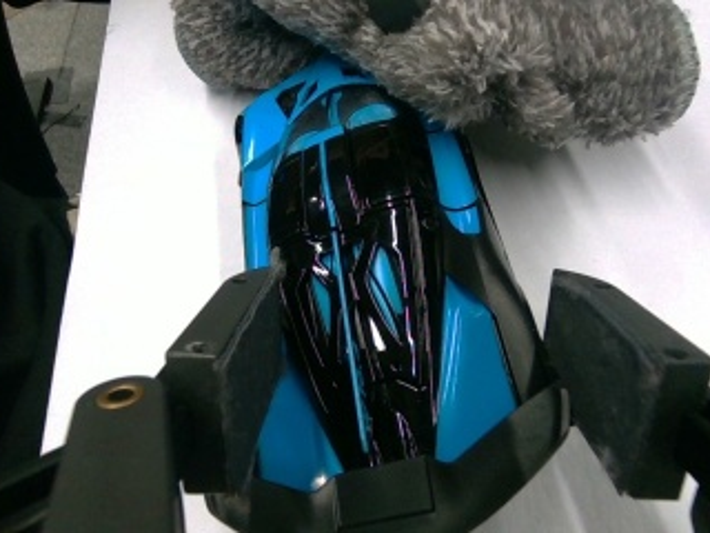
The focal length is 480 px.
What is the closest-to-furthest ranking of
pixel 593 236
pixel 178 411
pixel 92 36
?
pixel 178 411
pixel 593 236
pixel 92 36

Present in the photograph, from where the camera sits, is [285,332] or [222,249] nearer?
[285,332]

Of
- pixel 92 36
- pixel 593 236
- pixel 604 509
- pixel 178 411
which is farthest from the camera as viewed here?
pixel 92 36

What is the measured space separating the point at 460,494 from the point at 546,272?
3.34 inches

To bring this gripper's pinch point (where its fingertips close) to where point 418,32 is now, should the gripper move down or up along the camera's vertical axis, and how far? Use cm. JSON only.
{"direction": "up", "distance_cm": 6.0}

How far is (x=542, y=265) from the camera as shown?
14.9 centimetres

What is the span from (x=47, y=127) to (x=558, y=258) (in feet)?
4.340

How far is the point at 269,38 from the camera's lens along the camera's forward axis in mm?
163

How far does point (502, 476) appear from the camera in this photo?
0.087 meters

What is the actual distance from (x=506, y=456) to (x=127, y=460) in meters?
0.065

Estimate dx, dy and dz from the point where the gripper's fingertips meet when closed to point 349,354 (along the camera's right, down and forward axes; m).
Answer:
(-0.012, 0.010, -0.021)

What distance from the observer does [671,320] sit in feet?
0.453

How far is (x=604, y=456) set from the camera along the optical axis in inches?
2.92

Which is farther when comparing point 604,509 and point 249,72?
point 249,72

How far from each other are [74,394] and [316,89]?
0.342 feet

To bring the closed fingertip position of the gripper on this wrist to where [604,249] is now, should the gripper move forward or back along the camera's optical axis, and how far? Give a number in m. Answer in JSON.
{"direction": "forward", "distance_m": 0.039}

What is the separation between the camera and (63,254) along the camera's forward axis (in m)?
0.248

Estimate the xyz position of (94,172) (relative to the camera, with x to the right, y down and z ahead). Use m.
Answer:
(-0.093, -0.034, 0.174)

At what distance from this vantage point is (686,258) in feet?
0.489

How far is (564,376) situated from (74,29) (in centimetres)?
167.2

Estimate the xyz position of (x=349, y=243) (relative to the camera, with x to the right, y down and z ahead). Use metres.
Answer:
(-0.001, -0.004, 0.093)

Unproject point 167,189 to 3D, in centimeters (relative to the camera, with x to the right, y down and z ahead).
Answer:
(-6.5, -2.7, 16.9)

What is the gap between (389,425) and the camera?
80 millimetres

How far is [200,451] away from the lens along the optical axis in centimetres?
6.6

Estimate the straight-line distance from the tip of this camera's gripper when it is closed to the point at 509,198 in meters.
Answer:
0.072

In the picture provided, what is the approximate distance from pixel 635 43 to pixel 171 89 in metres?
0.165

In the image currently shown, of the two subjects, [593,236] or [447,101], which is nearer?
[447,101]
